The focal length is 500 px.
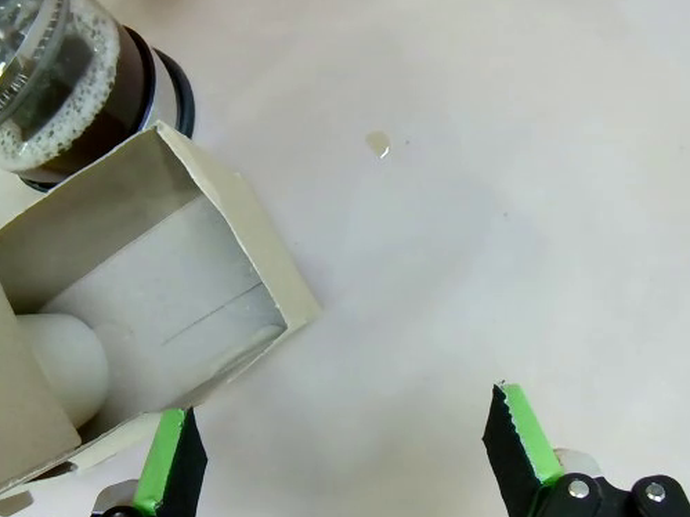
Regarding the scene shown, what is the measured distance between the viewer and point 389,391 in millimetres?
233

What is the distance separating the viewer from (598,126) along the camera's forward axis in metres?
0.237

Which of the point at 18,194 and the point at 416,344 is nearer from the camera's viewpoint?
the point at 416,344

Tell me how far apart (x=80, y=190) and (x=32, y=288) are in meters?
0.082

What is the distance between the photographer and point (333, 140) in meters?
0.247

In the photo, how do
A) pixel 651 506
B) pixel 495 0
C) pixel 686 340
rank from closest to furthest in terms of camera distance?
pixel 651 506, pixel 686 340, pixel 495 0

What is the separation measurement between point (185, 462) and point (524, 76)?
23.7 cm

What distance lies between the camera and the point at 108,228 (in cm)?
21.6

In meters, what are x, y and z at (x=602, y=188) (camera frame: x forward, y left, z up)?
(0.234, -0.132, 0.037)

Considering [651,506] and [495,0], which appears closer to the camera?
[651,506]

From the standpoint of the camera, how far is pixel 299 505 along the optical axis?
0.757 ft

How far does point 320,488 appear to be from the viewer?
0.758ft

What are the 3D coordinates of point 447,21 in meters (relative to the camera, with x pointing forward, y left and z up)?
(0.248, -0.056, 0.128)

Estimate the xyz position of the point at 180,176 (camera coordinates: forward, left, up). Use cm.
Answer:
(21.1, 7.2, 3.7)

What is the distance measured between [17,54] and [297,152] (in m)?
0.143

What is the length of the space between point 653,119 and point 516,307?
0.134 metres

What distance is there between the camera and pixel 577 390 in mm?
226

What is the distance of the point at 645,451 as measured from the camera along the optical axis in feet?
0.719

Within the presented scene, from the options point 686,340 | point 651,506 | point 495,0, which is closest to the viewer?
point 651,506

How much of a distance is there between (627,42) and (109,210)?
28.7cm

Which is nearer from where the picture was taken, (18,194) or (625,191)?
(625,191)

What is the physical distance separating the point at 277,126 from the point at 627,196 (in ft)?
0.608

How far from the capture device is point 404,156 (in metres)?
0.243
